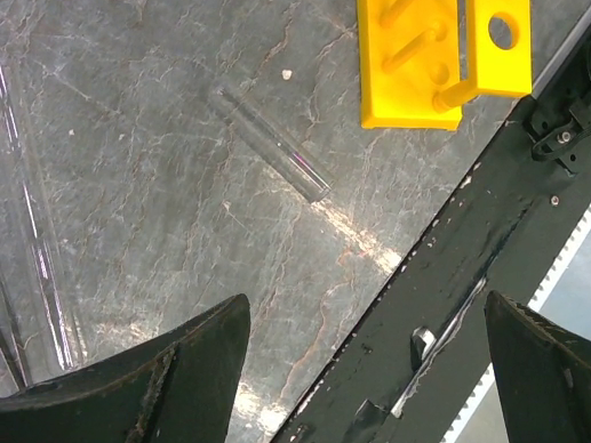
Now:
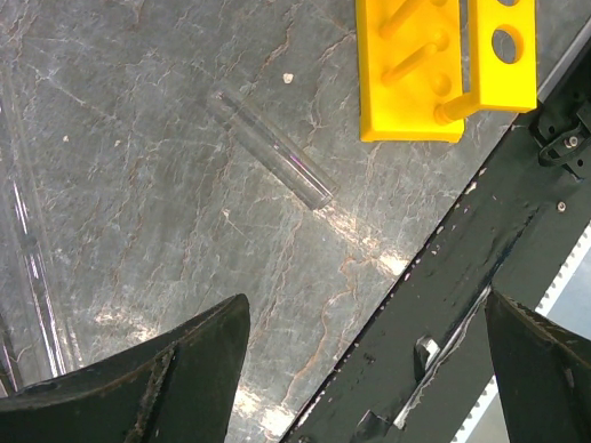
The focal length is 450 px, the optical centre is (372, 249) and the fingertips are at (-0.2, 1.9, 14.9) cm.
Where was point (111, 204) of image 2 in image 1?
[115, 196]
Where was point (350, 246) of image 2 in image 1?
[348, 238]
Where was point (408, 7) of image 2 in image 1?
out of view
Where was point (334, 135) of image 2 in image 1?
[332, 130]
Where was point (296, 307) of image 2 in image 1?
[295, 298]
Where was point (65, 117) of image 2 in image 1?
[71, 111]
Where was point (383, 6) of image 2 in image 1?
out of view
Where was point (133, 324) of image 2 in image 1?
[136, 313]
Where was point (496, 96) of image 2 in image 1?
[493, 80]
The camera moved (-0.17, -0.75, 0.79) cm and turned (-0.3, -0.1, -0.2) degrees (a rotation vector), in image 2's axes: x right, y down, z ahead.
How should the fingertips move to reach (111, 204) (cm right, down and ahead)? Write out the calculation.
Match in image 1: (115, 196)
Lens distortion: small
Without the rotation = (115, 196) rotated by (0.3, 0.1, 0.2) degrees = (116, 193)
Shift in y = 193 - 204 = -11 px
Pixels from centre = 193 - 249 = -56 px
Depth = (focal length * move down - pixels from centre * move ahead) / shift = (450 * (-0.75) - (-56) * 0.79) / (-11) = (-337.5 - (-44.24)) / (-11) = -293.26 / (-11) = 26.7 cm
Right of the camera: about -15.7 cm
Down from the camera: about -2.7 cm
From the fingertips = (right, down, depth) - fingertips = (-15.7, -2.7, 26.7) - (-0.2, 1.9, 14.9) = (-15.5, -4.6, 11.8) cm
Between the fingers? no
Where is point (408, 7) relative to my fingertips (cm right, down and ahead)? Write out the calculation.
Match in image 1: out of view, so can't triangulate
Depth by eye: about 27.1 cm
Right of the camera: about 2.2 cm
Down from the camera: about -14.8 cm
From the fingertips = (right, down, depth) - fingertips = (2.2, -14.8, 27.1) - (-0.2, 1.9, 14.9) = (2.4, -16.7, 12.2) cm
Between the fingers? no
